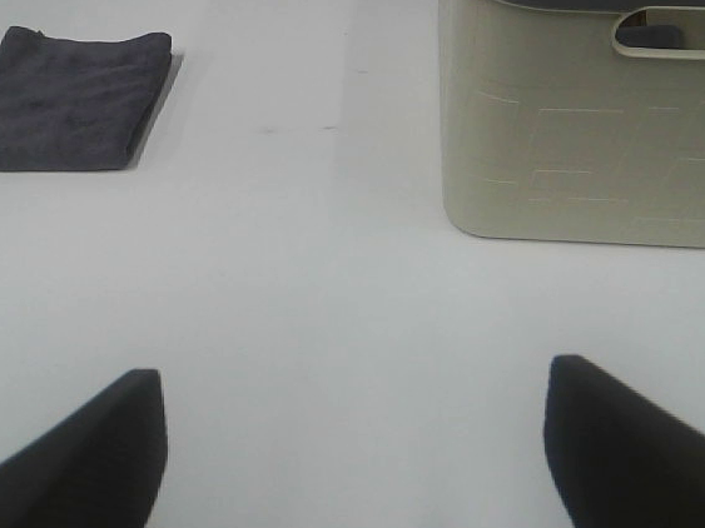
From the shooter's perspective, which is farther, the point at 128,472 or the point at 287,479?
the point at 287,479

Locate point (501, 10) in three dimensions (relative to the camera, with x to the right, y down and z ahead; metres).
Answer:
(0.075, -0.128, 0.316)

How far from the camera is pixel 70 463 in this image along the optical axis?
8.4 cm

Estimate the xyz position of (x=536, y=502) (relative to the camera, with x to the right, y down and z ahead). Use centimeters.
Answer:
(10.1, 13.0, 35.0)

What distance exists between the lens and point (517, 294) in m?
0.431

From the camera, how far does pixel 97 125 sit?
0.516 metres

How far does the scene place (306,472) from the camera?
361 mm

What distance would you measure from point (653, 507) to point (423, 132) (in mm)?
470

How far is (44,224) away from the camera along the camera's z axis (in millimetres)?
473

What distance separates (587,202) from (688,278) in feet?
0.302

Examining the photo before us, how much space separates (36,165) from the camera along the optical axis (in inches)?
19.89

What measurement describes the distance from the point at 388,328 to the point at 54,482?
0.343 metres

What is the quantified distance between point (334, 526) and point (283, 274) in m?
0.171

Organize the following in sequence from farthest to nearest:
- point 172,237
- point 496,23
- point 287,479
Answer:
point 172,237 → point 287,479 → point 496,23

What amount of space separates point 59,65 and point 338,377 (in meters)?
0.394

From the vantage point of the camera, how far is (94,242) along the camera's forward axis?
46.3 cm

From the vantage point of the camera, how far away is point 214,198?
488 mm

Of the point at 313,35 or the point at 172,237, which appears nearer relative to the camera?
the point at 172,237

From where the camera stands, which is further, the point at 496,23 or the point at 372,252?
the point at 372,252

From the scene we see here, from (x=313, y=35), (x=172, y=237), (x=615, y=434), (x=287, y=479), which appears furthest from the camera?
(x=313, y=35)

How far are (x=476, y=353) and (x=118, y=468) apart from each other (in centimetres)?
32.9

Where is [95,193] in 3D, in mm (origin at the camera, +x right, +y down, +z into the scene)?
(-201, -56, 492)

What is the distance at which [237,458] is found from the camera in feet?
1.200
